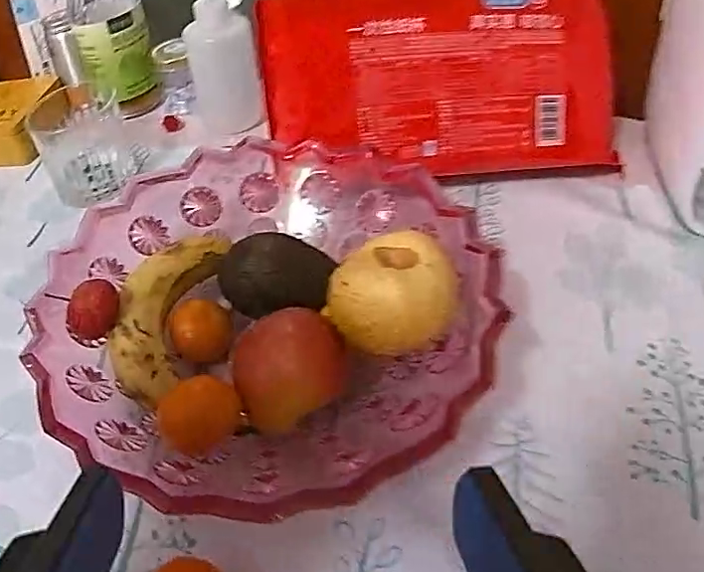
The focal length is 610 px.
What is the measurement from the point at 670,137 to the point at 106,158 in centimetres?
47.4

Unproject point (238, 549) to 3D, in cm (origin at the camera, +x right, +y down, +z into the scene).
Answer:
(-5.9, 14.1, 29.9)

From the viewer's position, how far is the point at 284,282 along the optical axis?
0.365 meters

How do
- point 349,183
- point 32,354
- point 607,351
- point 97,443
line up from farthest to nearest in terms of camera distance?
point 349,183, point 607,351, point 32,354, point 97,443

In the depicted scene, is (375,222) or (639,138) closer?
(375,222)

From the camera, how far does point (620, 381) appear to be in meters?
0.364

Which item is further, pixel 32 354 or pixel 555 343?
pixel 555 343

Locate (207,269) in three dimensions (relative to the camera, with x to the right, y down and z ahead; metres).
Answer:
(-0.094, -0.011, 0.390)

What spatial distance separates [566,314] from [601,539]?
0.520 feet

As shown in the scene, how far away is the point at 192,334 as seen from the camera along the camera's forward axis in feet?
1.163

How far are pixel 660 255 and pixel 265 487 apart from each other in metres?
0.352

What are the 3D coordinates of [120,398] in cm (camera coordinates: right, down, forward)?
(-13.2, 6.4, 32.5)

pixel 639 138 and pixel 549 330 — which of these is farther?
pixel 639 138

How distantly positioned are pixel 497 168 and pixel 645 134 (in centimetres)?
20.2

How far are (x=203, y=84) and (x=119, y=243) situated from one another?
20.6cm

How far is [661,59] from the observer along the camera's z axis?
1.484ft

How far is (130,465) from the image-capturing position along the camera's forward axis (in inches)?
10.61

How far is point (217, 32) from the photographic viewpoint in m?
0.485

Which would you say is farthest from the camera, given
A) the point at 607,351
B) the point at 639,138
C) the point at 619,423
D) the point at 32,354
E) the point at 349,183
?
the point at 639,138

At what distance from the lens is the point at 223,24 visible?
0.484 meters

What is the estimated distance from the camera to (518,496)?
1.038 feet

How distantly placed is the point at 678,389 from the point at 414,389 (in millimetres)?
187

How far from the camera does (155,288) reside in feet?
1.177
